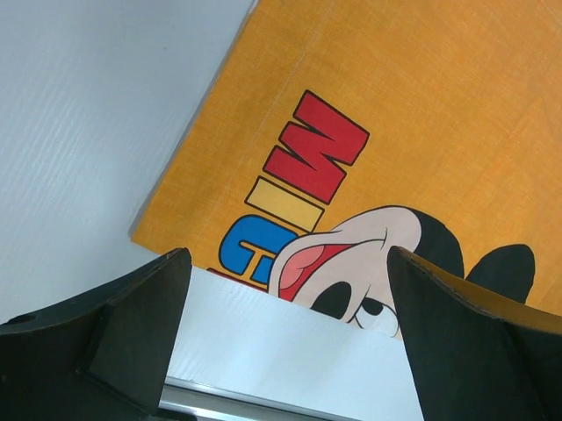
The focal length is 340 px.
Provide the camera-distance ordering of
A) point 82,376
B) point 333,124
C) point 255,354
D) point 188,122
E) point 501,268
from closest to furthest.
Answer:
1. point 82,376
2. point 188,122
3. point 333,124
4. point 255,354
5. point 501,268

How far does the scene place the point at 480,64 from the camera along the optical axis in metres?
0.315

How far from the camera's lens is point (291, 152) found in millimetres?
291

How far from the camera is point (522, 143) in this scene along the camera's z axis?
14.28 inches

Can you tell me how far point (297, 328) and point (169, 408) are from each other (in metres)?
0.153

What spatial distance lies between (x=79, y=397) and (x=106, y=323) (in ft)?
0.052

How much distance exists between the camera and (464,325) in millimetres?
85

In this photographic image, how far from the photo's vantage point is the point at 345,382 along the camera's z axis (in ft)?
1.366

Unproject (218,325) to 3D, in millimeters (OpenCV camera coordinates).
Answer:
(-65, 111, 330)

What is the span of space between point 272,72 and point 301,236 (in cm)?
14.6

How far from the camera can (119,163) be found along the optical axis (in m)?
0.254

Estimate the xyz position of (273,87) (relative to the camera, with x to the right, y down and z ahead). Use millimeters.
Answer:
(-9, -97, 268)

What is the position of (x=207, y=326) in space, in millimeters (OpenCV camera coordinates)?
(-74, 111, 327)

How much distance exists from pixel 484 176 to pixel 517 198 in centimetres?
6.5

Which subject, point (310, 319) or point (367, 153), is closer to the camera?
point (367, 153)

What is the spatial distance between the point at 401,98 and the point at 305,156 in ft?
0.337

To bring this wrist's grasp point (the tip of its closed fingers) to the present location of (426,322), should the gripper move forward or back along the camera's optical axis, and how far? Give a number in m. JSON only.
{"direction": "back", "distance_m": 0.041}

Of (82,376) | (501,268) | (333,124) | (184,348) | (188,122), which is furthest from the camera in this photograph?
(501,268)

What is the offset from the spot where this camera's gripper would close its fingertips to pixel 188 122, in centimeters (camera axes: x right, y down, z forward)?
(-7.4, -8.6, 10.9)

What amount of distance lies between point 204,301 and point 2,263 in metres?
0.157

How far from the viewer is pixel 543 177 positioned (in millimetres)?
391

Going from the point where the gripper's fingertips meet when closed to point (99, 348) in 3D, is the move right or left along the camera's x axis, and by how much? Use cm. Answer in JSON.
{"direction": "left", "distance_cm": 4.4}

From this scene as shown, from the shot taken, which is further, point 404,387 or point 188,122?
point 404,387

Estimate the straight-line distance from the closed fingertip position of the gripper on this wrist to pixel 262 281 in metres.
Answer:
0.186

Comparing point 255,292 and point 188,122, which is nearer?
point 188,122

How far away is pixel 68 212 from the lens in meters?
0.255

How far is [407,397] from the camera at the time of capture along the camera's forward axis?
0.467 meters
